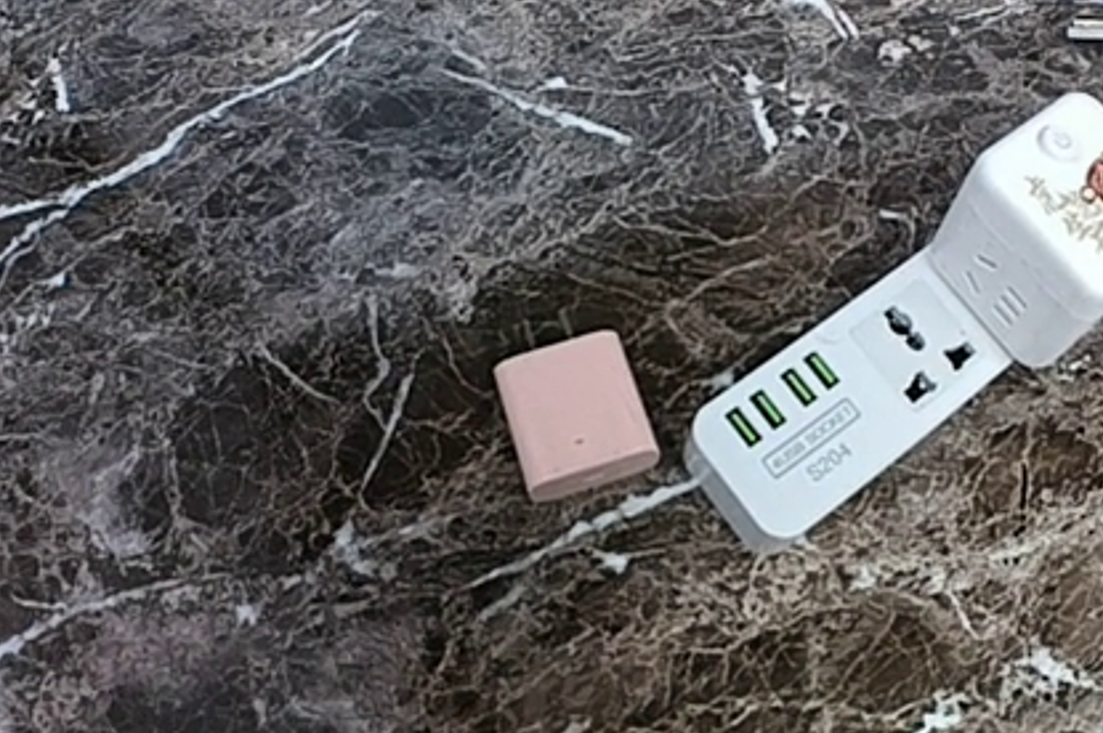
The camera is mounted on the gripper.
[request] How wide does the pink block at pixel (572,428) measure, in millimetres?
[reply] Probably around 41mm.
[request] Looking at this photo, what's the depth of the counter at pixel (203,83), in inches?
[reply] It's about 14.1in away.
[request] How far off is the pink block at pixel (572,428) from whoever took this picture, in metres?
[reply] Its depth is about 0.276m.
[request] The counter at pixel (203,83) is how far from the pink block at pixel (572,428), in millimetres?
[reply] About 232mm, straight-line.
